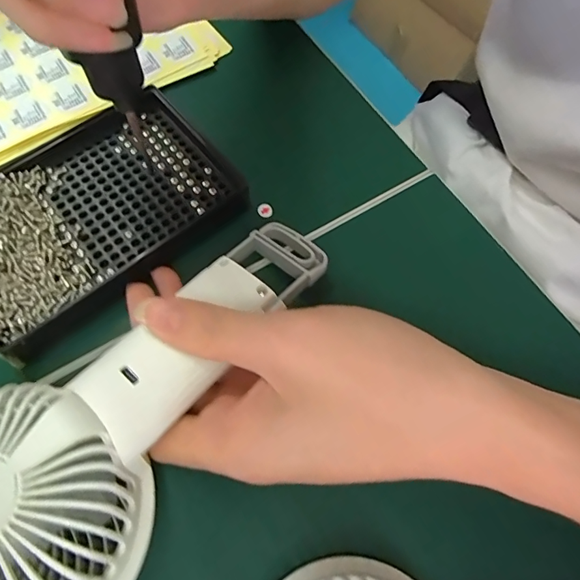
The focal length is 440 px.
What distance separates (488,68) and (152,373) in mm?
344

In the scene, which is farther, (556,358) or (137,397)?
(556,358)

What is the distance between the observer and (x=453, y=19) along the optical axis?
97.6cm

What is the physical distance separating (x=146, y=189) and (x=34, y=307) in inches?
3.18

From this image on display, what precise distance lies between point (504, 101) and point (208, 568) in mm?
356

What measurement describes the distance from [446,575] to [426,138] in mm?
321

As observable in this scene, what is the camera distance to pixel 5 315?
0.20 metres

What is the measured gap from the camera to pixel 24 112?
0.819 feet

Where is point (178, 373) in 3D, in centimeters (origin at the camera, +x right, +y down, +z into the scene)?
(-4.4, 3.1, 17.1)

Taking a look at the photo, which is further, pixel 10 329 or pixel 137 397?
pixel 10 329

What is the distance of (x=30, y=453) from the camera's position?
5.68 inches

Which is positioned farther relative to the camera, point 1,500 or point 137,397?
point 137,397

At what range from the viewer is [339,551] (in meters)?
0.20

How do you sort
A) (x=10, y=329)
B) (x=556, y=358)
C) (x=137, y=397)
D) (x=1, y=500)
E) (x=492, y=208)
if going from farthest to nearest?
(x=492, y=208)
(x=556, y=358)
(x=10, y=329)
(x=137, y=397)
(x=1, y=500)

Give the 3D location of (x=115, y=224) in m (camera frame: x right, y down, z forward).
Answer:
(-0.091, -0.035, 0.220)

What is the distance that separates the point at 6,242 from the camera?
0.20 metres

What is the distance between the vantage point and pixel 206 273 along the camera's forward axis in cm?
19.8

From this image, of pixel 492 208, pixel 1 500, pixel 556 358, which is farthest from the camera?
pixel 492 208

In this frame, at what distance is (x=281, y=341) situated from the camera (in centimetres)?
15.0

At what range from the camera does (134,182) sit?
0.23m

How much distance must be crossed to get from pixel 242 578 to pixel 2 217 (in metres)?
0.20

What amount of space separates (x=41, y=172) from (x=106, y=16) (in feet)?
0.42

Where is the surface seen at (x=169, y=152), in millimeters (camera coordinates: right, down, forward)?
(-68, -78, 238)
